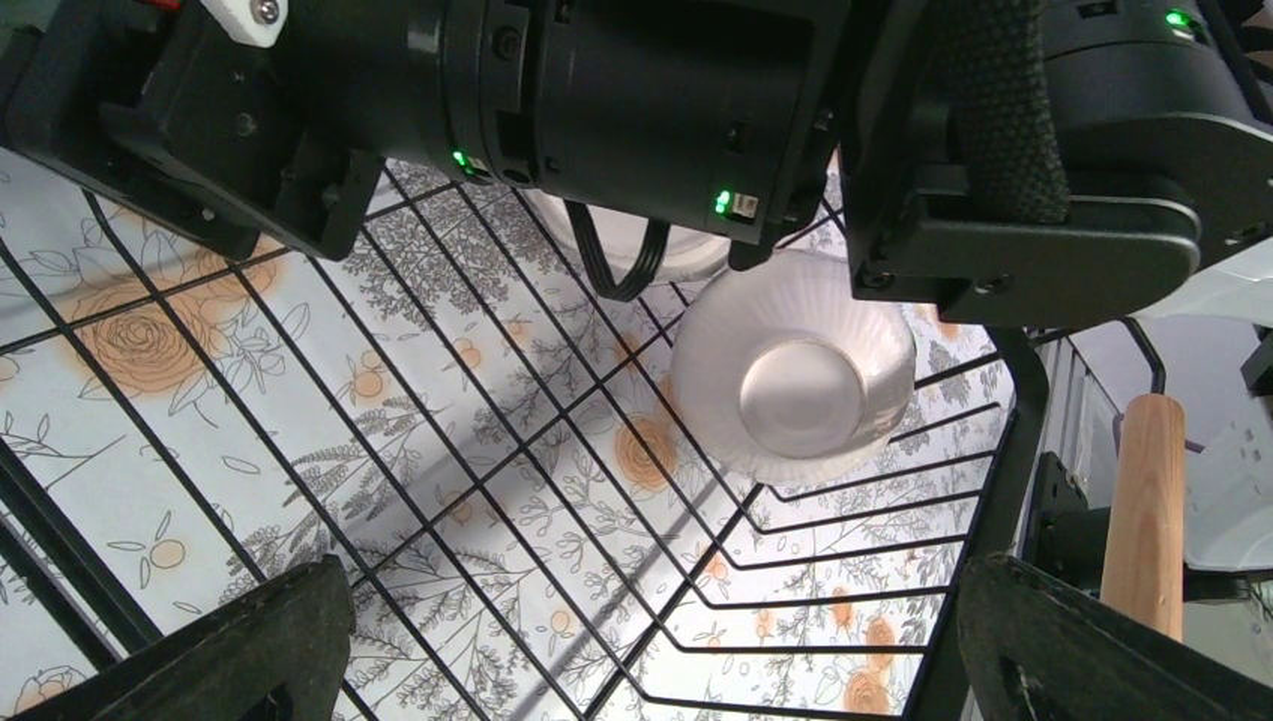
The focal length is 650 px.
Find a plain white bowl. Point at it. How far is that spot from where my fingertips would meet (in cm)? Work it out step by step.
Where the fingertips would meet: pixel (651, 593), depth ≈ 9.5 cm
Plain white bowl: pixel (793, 353), depth ≈ 27.2 cm
Ahead = object depth − fingertip depth = 27.2 − 9.5 = 17.7 cm
Right of the fingertips ≈ 6.3 cm
Down from the fingertips ≈ -3.6 cm
Distance = √(ahead² + right² + down²) = √(17.7² + 6.3² + (-3.6)²) = 19.1 cm
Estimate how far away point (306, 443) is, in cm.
24.7
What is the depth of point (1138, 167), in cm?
10.8
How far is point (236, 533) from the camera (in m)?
0.224
